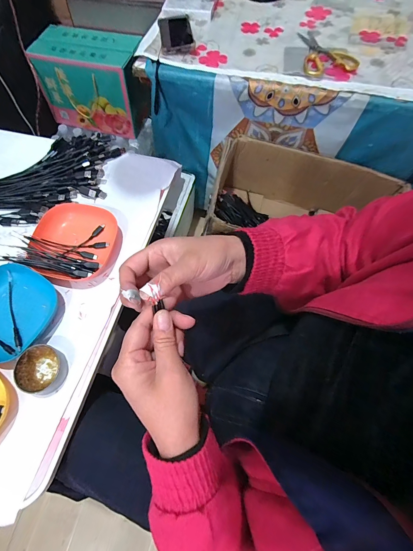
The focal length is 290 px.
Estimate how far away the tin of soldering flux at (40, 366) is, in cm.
40.5
